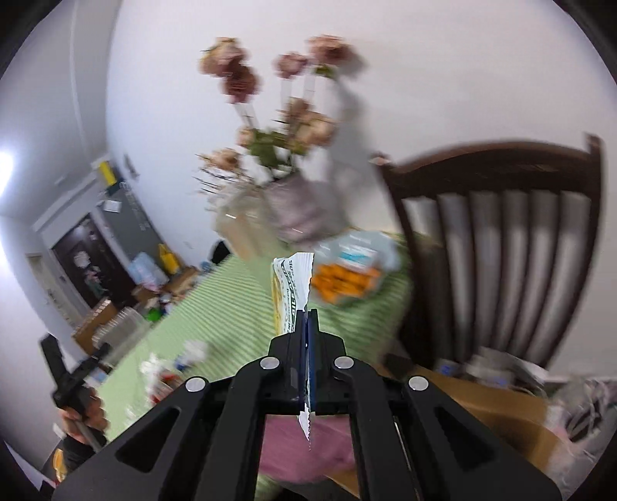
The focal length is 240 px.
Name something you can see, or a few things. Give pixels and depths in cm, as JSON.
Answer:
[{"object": "cardboard box", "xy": [482, 409], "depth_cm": 24.9}, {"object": "dark wooden chair", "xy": [501, 239], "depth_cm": 29.0}]

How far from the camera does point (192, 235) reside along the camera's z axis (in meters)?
1.693

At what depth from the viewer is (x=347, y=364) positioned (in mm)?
77

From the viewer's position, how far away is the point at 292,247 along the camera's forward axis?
1.921ft

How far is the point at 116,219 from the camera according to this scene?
231.4 centimetres

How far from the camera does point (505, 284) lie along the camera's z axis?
1.053 feet

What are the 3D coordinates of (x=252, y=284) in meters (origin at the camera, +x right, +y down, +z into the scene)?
(-0.168, 0.087, 0.700)

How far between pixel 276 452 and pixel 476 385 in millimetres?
362

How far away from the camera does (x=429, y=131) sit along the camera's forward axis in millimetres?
366

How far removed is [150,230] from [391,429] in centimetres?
339.8

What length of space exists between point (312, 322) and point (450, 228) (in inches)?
14.27

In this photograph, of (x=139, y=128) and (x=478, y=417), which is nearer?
(x=478, y=417)

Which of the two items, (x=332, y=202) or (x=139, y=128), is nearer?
(x=332, y=202)

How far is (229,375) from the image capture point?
41.8 centimetres

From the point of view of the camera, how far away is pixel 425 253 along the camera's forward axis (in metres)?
0.468

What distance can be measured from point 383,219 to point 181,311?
2.473ft

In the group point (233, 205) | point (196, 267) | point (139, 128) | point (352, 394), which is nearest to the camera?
point (352, 394)

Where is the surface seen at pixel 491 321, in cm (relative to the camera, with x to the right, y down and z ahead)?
(38.2, 13.7, 37.1)
